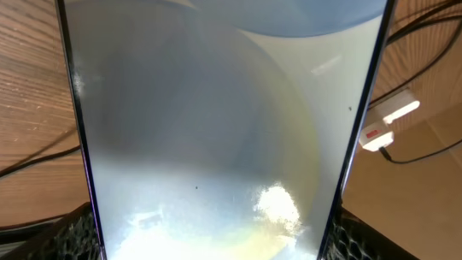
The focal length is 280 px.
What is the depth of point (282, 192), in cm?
8.3
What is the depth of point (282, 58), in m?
0.069
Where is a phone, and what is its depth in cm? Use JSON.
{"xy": [223, 54], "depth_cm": 6.9}
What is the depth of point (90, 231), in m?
0.082
